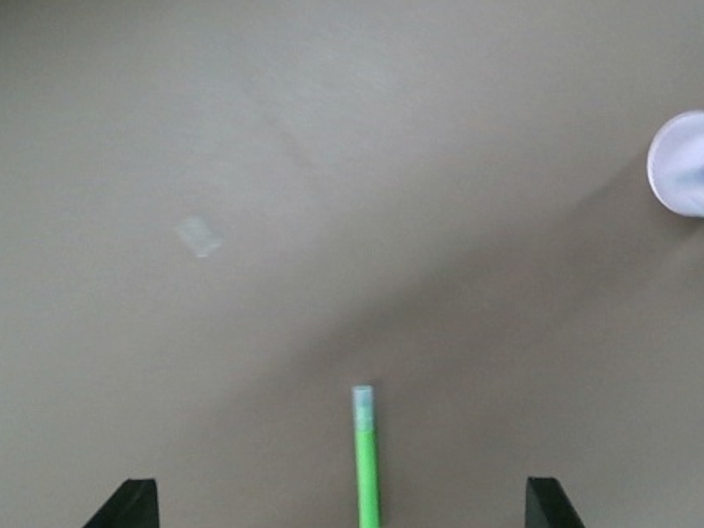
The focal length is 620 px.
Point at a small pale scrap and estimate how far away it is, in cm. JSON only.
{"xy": [194, 231], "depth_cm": 48.1}
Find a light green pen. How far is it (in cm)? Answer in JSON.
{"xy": [366, 448], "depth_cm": 50.6}
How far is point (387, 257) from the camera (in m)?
0.492
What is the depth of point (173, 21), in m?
0.457
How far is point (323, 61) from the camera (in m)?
0.467
